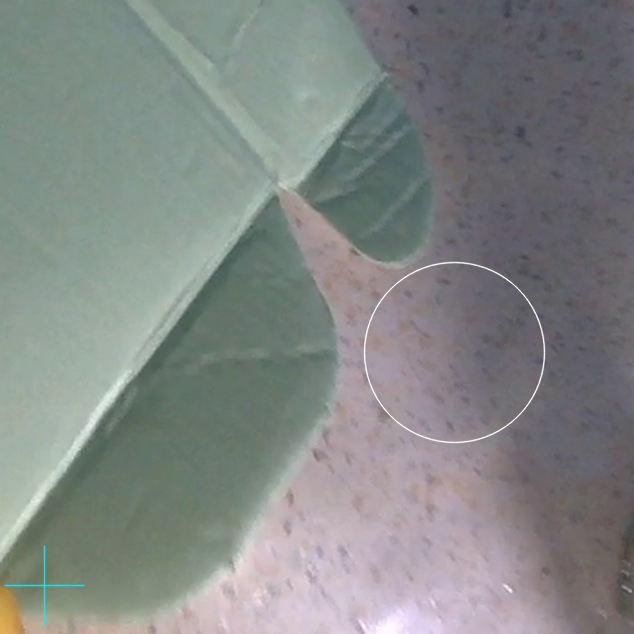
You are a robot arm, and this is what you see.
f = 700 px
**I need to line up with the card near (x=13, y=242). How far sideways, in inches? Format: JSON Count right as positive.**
{"right_in": -2}

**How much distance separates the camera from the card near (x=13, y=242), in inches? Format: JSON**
{"result_in": 5}

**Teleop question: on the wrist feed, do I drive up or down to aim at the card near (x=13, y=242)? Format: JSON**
{"result": "up"}

